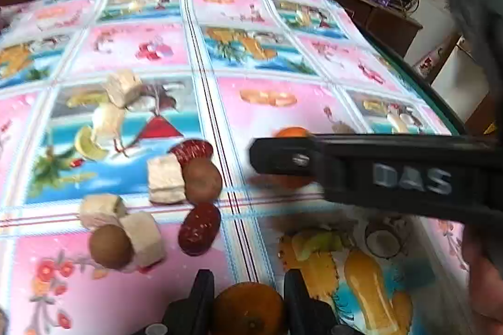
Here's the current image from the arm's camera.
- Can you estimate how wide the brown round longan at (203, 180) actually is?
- Around 20 mm across.
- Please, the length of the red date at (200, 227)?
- Roughly 29 mm at its longest.
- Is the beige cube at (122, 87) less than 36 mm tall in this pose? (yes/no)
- yes
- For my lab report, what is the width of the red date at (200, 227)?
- Roughly 18 mm.
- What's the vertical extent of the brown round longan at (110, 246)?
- Its top is 20 mm up.
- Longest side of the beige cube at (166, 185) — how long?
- It comes to about 26 mm.
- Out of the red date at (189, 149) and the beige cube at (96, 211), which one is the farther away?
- The more distant is the red date.
